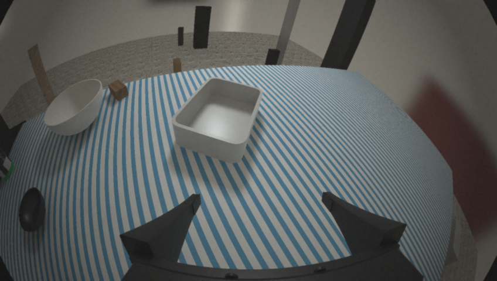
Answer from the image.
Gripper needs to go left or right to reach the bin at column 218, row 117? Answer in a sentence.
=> With respect to the fingers, the bin is located on the left.
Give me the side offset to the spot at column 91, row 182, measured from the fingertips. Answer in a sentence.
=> Measured sideways from the fingers, the position of the spot at column 91, row 182 is 31.1 cm to the left.
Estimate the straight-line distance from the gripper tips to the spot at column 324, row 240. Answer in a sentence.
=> Right now, the spot at column 324, row 240 is 20.4 cm from the gripper tips.
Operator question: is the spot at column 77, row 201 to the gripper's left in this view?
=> yes
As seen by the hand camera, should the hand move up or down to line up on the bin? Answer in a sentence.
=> Going by the hand-eye camera, the hand must shift toward the bin up.
